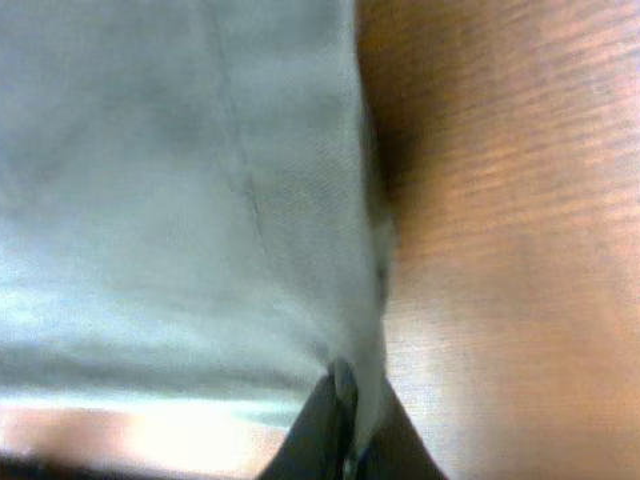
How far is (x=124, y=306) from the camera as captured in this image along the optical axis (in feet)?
0.466

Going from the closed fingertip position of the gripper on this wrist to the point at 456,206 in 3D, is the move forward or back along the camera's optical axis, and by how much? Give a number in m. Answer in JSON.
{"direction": "back", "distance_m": 0.018}

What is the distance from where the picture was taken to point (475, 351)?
0.101 meters

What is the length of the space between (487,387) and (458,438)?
0.105 feet

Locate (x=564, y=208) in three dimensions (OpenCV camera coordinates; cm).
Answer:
(4.1, -0.5, 6.9)

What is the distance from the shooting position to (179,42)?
7.4 centimetres

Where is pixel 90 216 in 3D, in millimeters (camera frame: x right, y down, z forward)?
(-59, -6, 115)

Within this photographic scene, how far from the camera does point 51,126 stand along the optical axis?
98 mm

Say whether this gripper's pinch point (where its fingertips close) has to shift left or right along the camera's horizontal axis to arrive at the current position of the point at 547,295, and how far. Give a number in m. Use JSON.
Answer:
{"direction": "right", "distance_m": 0.037}

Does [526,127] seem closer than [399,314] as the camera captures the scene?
Yes

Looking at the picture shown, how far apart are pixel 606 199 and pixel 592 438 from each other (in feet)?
0.255

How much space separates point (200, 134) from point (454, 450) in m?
0.122

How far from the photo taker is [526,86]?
0.059 m

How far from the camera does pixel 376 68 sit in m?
0.066

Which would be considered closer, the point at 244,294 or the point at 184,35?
the point at 184,35

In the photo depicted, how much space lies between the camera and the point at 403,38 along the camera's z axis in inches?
2.43

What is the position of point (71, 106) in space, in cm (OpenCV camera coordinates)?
(-5.1, -2.7, 9.2)

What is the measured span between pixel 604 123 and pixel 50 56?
3.85 inches

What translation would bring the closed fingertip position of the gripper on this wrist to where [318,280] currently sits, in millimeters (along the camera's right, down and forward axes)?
(-8, -25, 7)

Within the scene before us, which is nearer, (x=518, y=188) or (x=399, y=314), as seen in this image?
(x=518, y=188)

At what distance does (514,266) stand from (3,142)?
0.119 m

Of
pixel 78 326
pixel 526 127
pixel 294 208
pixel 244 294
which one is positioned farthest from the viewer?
pixel 78 326

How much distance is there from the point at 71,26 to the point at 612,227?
100 mm

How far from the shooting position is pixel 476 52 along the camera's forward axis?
0.059 meters

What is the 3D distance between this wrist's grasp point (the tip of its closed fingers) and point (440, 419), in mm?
47

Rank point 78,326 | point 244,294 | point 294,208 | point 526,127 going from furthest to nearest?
point 78,326, point 244,294, point 294,208, point 526,127

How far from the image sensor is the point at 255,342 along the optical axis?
0.130 metres
